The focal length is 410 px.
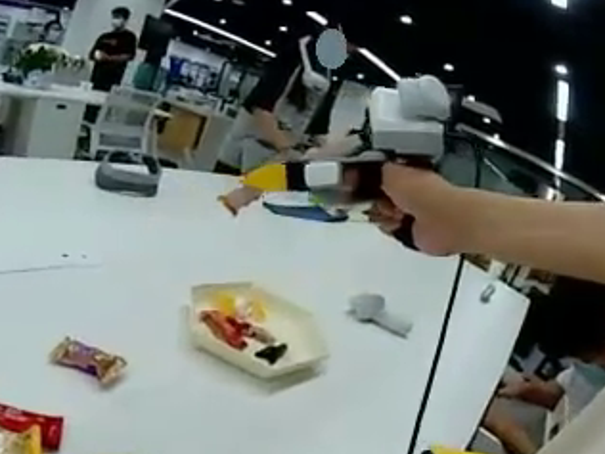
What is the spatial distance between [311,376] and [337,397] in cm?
4.8

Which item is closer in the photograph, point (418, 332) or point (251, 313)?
point (251, 313)

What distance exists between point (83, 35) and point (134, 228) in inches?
209.59

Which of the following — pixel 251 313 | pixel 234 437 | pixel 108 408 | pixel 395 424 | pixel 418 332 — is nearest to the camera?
pixel 108 408

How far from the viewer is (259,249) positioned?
904 millimetres

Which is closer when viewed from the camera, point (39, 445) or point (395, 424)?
point (39, 445)

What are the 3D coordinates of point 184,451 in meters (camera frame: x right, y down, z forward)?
(-0.108, 0.206, 0.323)

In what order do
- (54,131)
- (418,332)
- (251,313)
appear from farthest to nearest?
(54,131), (418,332), (251,313)

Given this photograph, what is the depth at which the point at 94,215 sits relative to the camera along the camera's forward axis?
747 mm

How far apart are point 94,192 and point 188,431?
2.291 feet

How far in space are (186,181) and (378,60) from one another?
5.133 meters

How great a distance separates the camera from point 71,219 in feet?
2.257

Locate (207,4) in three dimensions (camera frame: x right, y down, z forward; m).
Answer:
(-1.325, -3.314, 5.239)

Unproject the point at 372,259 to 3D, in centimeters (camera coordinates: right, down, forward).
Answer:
(20.6, 9.4, 118.4)

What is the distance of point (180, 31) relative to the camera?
526.2cm

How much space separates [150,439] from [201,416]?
0.068 meters

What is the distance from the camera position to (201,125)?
471.7cm

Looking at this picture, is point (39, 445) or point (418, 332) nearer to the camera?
point (39, 445)

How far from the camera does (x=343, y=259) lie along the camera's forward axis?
42.45 inches

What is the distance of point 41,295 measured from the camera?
44.4 centimetres

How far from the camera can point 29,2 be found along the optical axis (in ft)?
13.966

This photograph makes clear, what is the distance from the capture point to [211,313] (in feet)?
1.813

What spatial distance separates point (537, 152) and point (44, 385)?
6448mm
